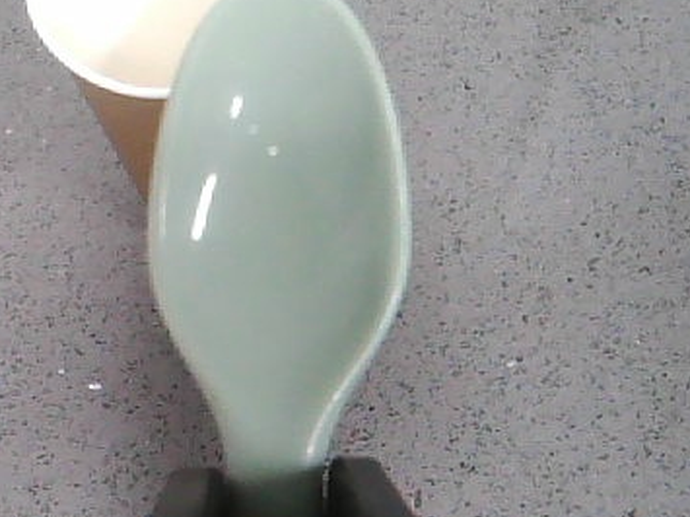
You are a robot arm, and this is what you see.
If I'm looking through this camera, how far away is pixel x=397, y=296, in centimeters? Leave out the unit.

13.1

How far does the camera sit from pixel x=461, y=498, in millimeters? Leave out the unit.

359

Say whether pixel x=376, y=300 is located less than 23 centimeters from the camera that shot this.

yep

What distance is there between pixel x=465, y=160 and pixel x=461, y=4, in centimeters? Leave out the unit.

8.7

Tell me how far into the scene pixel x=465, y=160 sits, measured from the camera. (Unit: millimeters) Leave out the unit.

426

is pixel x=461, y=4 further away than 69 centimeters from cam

nope

